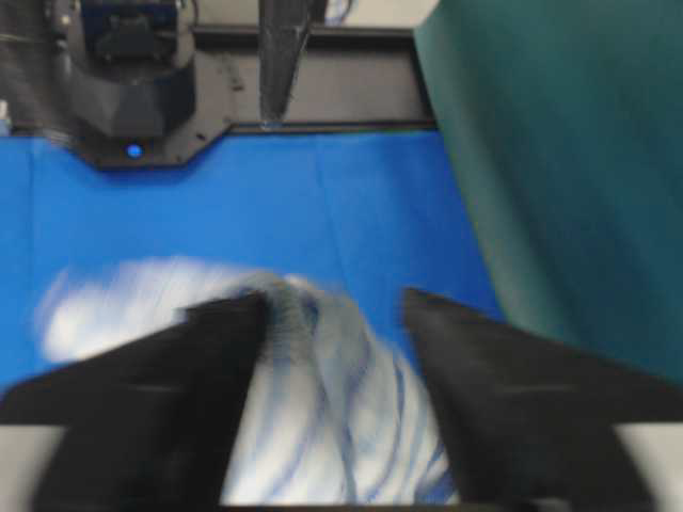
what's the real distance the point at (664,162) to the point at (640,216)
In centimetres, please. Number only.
4

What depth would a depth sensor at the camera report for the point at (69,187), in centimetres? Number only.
67

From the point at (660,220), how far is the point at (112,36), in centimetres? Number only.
49

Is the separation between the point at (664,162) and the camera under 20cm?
No

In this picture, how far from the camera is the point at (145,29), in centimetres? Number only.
64

